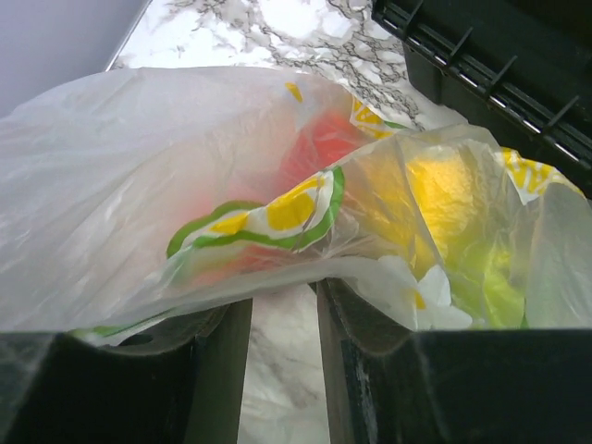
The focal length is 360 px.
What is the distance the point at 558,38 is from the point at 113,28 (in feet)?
1.66

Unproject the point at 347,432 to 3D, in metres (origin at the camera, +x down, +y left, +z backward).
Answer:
(0.043, -0.010, -0.074)

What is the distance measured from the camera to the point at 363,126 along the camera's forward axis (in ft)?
0.67

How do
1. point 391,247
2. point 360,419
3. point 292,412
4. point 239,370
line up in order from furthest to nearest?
point 292,412, point 391,247, point 239,370, point 360,419

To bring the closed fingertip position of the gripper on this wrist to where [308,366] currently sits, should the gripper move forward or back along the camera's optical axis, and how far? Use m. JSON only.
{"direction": "forward", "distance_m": 0.127}

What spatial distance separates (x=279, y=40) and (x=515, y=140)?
241 mm

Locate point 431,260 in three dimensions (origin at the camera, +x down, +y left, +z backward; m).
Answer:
(0.015, -0.054, -0.148)

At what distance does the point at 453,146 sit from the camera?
0.17 meters

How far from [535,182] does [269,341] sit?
0.716ft

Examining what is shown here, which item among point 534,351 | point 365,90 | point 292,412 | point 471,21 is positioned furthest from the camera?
point 365,90

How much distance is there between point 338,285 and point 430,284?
0.05m

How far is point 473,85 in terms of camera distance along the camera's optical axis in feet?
0.57

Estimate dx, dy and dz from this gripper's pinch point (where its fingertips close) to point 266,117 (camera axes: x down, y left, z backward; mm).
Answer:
(-76, 11, -42)

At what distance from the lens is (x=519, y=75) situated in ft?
0.52

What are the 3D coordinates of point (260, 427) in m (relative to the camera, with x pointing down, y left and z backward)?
(0.156, 0.029, -0.275)

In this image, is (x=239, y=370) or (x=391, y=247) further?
(x=391, y=247)

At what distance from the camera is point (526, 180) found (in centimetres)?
14.2

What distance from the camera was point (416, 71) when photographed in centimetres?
25.7

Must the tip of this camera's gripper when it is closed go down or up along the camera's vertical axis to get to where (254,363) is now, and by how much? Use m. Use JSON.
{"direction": "down", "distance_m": 0.092}

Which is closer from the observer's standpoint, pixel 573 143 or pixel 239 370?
pixel 239 370

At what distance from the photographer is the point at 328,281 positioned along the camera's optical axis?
120mm

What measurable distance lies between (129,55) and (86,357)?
1.554 ft

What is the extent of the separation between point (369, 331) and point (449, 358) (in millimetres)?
48

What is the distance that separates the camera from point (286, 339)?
286 mm

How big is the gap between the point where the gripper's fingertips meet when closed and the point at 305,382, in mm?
160

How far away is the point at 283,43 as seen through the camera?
351 mm

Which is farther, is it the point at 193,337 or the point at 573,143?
the point at 573,143
